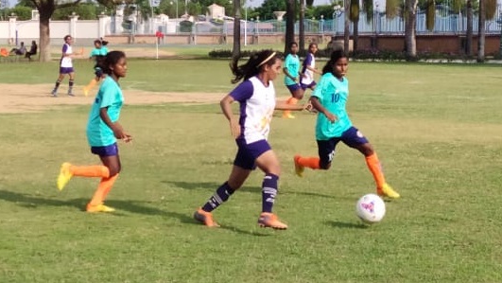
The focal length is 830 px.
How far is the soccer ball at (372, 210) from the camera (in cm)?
730.5
